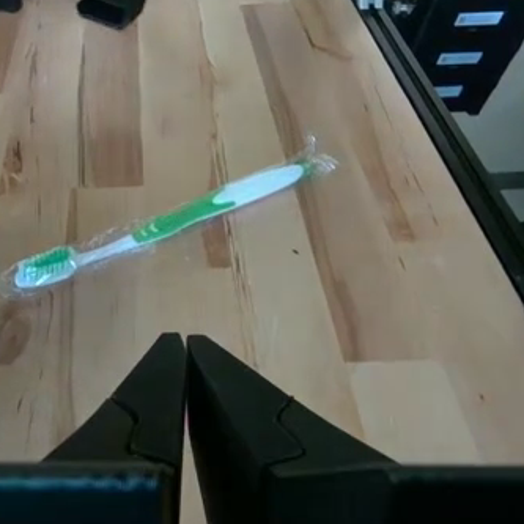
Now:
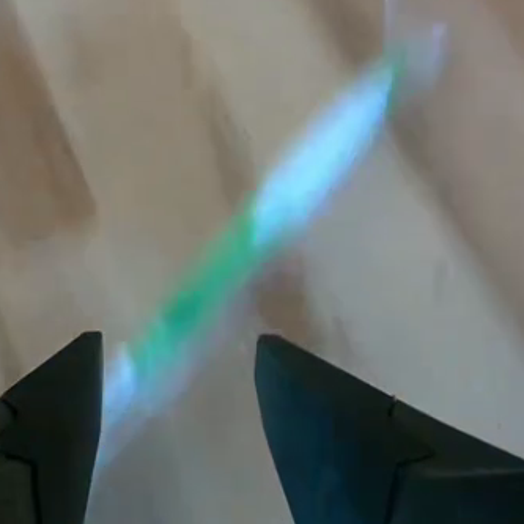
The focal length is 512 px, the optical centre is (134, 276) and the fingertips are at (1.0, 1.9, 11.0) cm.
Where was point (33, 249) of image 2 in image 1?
[105, 189]
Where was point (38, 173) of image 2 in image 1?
[121, 163]
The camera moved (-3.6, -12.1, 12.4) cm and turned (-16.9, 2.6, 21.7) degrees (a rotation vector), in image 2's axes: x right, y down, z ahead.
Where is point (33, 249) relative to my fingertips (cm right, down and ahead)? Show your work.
Same point in image 1: (105, 189)
Lens distortion: small
Without the rotation = (105, 189) rotated by (16.9, -2.6, -21.7) degrees = (14, 47)
Disparity in y = 47 - 249 = -202 px
Pixels from centre = 47 - 276 = -229 px
Depth = (focal length · move down - pixels from centre · move ahead) / disparity = (512 · (-12.1) - (-229) · 12.4) / (-202) = (-6195.2 - (-2839.6)) / (-202) = -3355.6 / (-202) = 16.6 cm
Right of the camera = (x - centre x) · depth / focal length = (33 - 134) · 16.6 / 512 = -3.3 cm
Down from the camera = (y - centre y) · depth / focal length = (249 - 276) · 16.6 / 512 = -0.9 cm
Offset = (right, down, depth) - fingertips = (-3.3, -0.9, 16.6) - (1.0, 1.9, 11.0) = (-4.3, -2.8, 5.6) cm
Between the fingers? no
